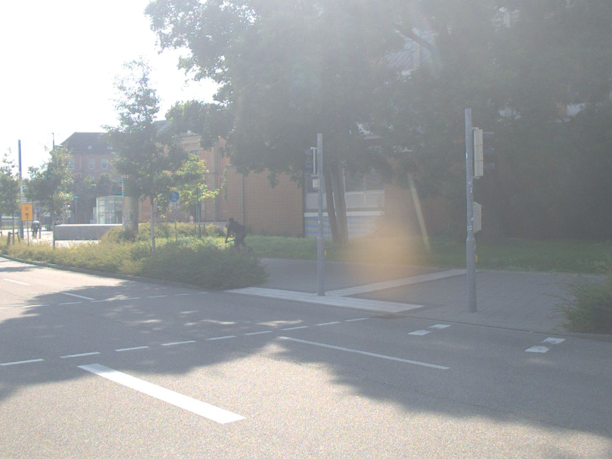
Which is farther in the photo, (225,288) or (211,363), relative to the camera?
(225,288)

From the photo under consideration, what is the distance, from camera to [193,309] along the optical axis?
1293 cm

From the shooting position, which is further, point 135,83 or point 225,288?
point 135,83

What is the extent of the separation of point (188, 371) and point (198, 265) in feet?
36.0

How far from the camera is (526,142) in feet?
68.0

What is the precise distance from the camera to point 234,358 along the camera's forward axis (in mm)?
7850

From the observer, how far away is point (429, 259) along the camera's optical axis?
2047 centimetres

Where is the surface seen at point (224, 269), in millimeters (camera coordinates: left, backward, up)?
(2127, -17206, -996)

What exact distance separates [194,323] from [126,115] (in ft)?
39.7

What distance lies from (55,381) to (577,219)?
27965 millimetres

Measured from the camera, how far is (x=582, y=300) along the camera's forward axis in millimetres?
9623

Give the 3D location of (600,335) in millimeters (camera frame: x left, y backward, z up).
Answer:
(-4128, -9226, -1422)

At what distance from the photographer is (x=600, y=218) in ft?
85.2

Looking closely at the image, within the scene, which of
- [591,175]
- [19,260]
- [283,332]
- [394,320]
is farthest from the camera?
[19,260]

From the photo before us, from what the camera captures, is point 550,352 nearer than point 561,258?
Yes

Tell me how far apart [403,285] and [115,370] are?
9.56 meters

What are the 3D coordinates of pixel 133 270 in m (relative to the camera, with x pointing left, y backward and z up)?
(5.46, -20.93, -1.24)

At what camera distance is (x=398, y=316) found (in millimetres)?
11750

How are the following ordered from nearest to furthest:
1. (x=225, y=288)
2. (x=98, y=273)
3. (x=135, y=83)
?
1. (x=225, y=288)
2. (x=135, y=83)
3. (x=98, y=273)

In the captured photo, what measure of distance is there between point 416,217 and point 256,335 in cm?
2829

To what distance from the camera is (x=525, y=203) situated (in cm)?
3028

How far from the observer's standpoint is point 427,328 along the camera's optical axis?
10.4 meters

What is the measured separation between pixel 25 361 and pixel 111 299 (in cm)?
733
